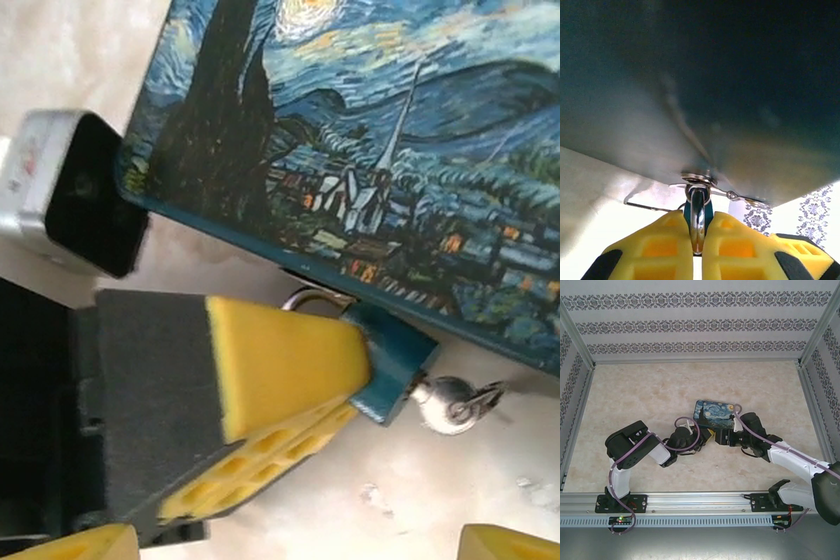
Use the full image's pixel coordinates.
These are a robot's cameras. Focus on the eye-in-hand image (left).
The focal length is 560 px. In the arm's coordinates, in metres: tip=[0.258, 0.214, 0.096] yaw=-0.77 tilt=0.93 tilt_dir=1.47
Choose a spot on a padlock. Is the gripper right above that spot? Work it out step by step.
Padlock: at (391, 377)
Going straight down, the gripper lands at: (487, 520)
Gap right in the picture ≈ -0.002 m
Gap up in the picture ≈ 0.035 m
Picture right, in the arm's axes = (cos(yaw), sin(yaw)) = (cos(-0.77), sin(-0.77)) = (0.718, -0.696)
Picture up, in the arm's axes = (-sin(yaw), cos(yaw)) = (0.696, 0.718)
Move = gap right × picture right + gap up × picture up = -0.002 × (0.718, -0.696) + 0.035 × (0.696, 0.718) = (0.023, 0.027) m
New position = tip + move = (0.258, 0.214) + (0.023, 0.027) = (0.281, 0.241) m
Length of the move = √(0.023² + 0.027²) = 0.035 m
Lined up (within 0.02 m)? 0.035 ≥ 0.02, so no
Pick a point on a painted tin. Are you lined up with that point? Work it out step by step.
Painted tin: at (479, 155)
Going straight down, the gripper lands at: (487, 520)
Gap right in the picture ≈ 0.033 m
Gap up in the picture ≈ 0.067 m
Picture right, in the arm's axes = (cos(yaw), sin(yaw)) = (cos(-0.77), sin(-0.77)) = (0.718, -0.696)
Picture up, in the arm's axes = (-sin(yaw), cos(yaw)) = (0.696, 0.718)
Move = gap right × picture right + gap up × picture up = 0.033 × (0.718, -0.696) + 0.067 × (0.696, 0.718) = (0.070, 0.025) m
New position = tip + move = (0.258, 0.214) + (0.070, 0.025) = (0.328, 0.239) m
Length of the move = √(0.070² + 0.025²) = 0.074 m
Lined up (within 0.02 m)? 0.074 ≥ 0.02, so no
